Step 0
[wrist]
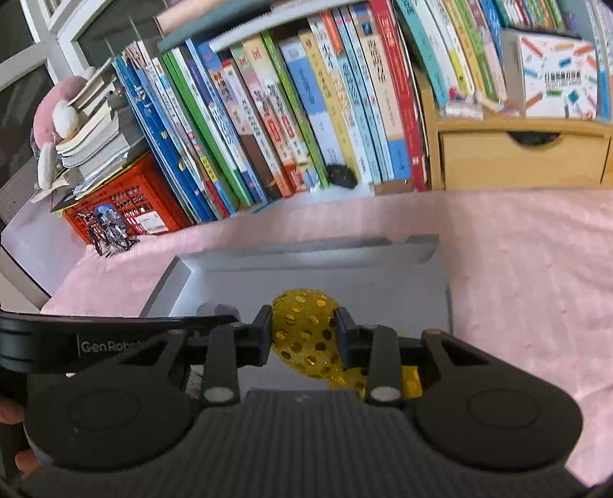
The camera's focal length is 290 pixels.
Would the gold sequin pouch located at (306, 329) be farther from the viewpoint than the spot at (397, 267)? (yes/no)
no
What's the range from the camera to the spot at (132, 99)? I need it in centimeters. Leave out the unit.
29.4
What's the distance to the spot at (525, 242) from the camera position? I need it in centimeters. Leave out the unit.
21.5
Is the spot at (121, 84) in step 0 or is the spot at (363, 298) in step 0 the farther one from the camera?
spot at (121, 84) in step 0
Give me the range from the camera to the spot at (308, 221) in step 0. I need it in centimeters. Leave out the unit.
34.5
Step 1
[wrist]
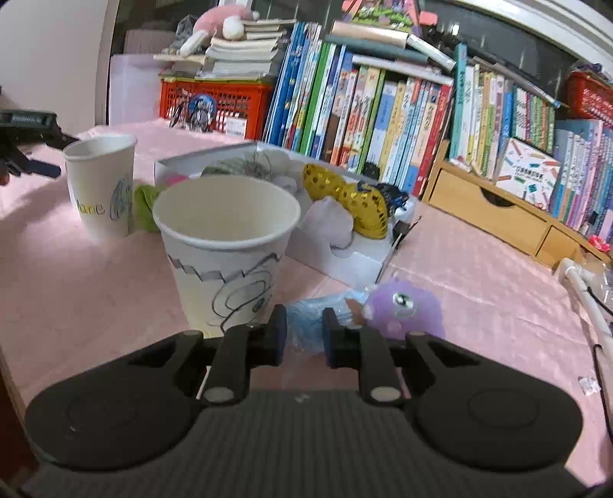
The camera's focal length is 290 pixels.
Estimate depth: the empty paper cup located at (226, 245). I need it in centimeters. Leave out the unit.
11.0
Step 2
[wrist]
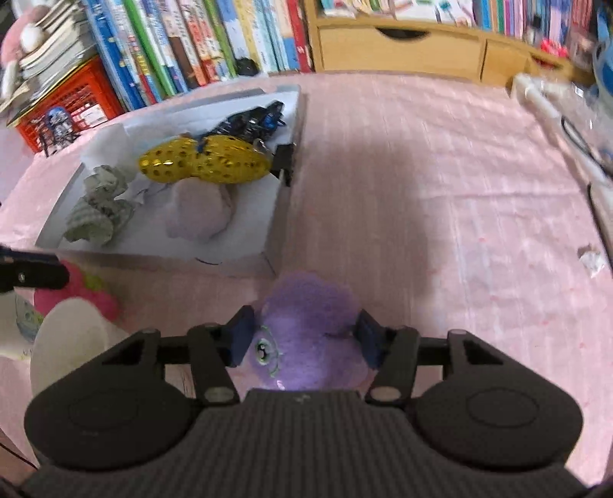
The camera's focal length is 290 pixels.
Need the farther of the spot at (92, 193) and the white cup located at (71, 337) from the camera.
spot at (92, 193)
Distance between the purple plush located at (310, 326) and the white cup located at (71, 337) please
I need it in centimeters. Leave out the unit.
12.6
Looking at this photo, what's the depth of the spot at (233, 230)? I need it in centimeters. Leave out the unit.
21.6
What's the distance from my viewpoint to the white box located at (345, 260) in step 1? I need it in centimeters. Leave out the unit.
23.3
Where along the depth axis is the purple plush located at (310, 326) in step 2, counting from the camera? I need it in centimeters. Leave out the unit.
11.9
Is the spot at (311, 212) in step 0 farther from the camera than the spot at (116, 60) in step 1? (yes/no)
no
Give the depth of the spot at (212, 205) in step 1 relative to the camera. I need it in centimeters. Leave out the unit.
16.0
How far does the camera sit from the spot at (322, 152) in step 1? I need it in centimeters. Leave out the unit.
58.4
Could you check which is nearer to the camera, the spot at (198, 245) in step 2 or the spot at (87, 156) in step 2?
spot at (198, 245) in step 2
